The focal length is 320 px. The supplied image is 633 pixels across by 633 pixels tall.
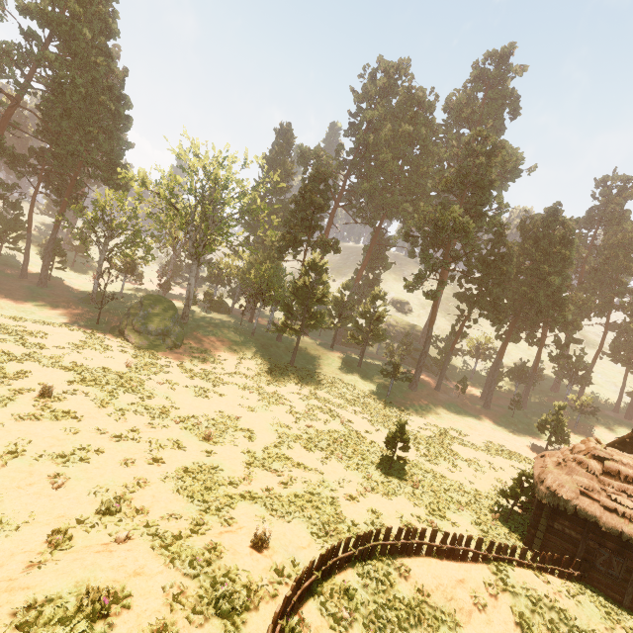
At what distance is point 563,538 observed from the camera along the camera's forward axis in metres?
16.7

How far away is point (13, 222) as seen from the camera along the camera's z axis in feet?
140

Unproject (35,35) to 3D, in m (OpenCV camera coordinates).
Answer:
(-30.14, -30.14, 33.91)

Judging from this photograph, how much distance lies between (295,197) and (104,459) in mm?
35781

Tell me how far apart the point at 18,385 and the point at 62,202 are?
110ft

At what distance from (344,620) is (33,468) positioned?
12.6 metres

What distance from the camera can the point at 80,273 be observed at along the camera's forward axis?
5925cm

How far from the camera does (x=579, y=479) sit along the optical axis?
16766 millimetres

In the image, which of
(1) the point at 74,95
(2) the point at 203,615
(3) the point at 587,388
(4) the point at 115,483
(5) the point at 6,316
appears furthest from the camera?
(3) the point at 587,388

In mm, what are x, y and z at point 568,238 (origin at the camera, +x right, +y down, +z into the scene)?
(34571, -10663, 43469)

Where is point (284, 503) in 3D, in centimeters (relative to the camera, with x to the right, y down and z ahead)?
(-148, 862, 1456)

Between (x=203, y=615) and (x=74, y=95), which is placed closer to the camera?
(x=203, y=615)

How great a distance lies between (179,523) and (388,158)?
53.3m

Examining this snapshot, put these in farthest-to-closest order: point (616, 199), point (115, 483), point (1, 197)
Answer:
1. point (616, 199)
2. point (1, 197)
3. point (115, 483)

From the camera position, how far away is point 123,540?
9.61m

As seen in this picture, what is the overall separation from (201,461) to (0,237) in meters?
47.9

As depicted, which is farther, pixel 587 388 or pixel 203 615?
pixel 587 388

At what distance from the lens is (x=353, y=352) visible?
53.8m

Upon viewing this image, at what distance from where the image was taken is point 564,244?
4391 cm

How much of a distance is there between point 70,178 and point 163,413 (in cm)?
3734

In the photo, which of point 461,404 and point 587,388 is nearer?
point 461,404

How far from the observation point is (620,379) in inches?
2805

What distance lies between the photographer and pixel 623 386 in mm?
55188
